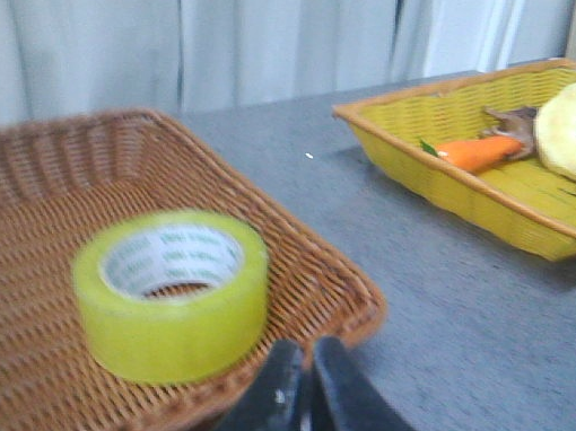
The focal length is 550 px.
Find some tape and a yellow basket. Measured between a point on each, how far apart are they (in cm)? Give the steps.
Tape: at (184, 337), depth ≈ 28.8 cm
Yellow basket: at (558, 230), depth ≈ 40.0 cm
Difference in the image plane ≈ 25.0 cm
Depth difference = 40.0 - 28.8 = 11.2 cm
Distance = √(difference in the image plane² + depth difference²) = √(25.0² + 11.2²) = 27.4 cm
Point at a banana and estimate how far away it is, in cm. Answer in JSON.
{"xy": [560, 122], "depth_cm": 59.7}
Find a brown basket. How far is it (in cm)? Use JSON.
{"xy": [38, 419], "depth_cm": 28.7}
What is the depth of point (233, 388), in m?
0.25
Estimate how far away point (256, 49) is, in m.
0.70
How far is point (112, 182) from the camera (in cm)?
49.1
